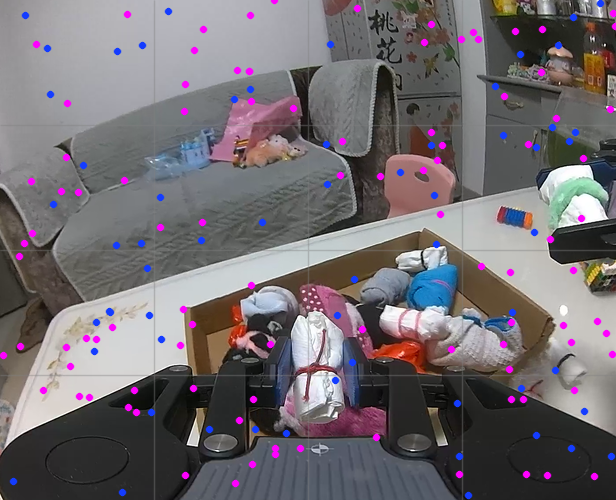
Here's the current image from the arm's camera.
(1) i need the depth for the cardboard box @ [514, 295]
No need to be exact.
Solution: 29 cm, roughly.
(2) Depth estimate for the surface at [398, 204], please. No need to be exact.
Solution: About 98 cm from the camera.
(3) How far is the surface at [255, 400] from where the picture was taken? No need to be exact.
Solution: 9 cm.
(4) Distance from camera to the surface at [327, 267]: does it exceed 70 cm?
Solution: No.
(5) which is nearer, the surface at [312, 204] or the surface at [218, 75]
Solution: The surface at [312, 204], it seems.
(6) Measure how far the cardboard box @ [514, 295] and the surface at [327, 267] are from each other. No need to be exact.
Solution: They're about 22 cm apart.
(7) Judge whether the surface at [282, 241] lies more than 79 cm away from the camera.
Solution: Yes.
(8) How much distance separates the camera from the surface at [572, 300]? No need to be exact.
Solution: Somewhere near 32 cm.
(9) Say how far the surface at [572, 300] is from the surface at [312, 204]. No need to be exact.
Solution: Somewhere around 94 cm.
